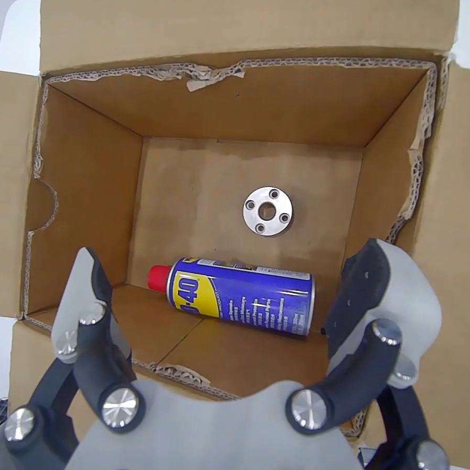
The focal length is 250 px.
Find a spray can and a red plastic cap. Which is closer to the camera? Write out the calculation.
Spray can: pixel (270, 298), depth: about 24.4 cm
Red plastic cap: pixel (157, 281), depth: about 29.7 cm
Depths: 24.4 < 29.7
Answer: spray can
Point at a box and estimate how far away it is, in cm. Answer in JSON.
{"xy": [178, 95], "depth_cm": 21.3}
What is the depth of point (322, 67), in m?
0.149
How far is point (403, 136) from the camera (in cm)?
15.8
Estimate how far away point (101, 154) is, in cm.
28.6
